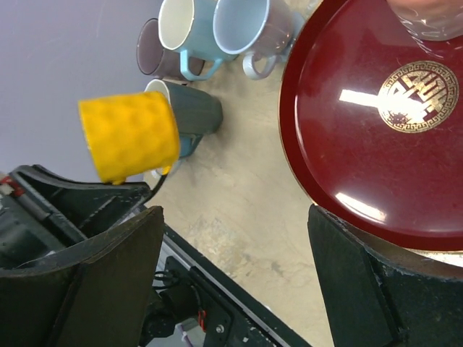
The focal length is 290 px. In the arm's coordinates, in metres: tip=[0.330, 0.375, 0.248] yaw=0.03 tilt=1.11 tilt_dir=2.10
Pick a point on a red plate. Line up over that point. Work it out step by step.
Red plate: at (372, 129)
Going straight down, the gripper lands at: (379, 197)
Offset right in the image ≈ -0.007 m
Offset up in the image ≈ 0.075 m
Image right, in the arm's axes = (cos(yaw), sin(yaw)) = (cos(0.03), sin(0.03)) = (1.000, 0.030)
Image up, in the arm's axes = (-sin(yaw), cos(yaw)) = (-0.030, 1.000)
Move = offset right × image right + offset up × image up = -0.007 × (1.000, 0.030) + 0.075 × (-0.030, 1.000) = (-0.009, 0.075) m
Goal = tip + move = (0.330, 0.375) + (-0.009, 0.075) = (0.321, 0.450) m
Distance to move = √((-0.009)² + 0.075²) = 0.076 m
Already lined up (within 0.02 m)? 0.076 ≥ 0.02, so no
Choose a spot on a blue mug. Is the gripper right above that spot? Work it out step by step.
Blue mug: at (185, 40)
Going straight down, the gripper lands at: (379, 197)
Offset right in the image ≈ -0.191 m
Offset up in the image ≈ 0.200 m
Image right, in the arm's axes = (cos(yaw), sin(yaw)) = (cos(0.03), sin(0.03)) = (1.000, 0.030)
Image up, in the arm's axes = (-sin(yaw), cos(yaw)) = (-0.030, 1.000)
Move = offset right × image right + offset up × image up = -0.191 × (1.000, 0.030) + 0.200 × (-0.030, 1.000) = (-0.197, 0.194) m
Goal = tip + move = (0.330, 0.375) + (-0.197, 0.194) = (0.133, 0.569) m
Distance to move = √((-0.197)² + 0.194²) = 0.276 m
Lined up (within 0.02 m)? 0.276 ≥ 0.02, so no
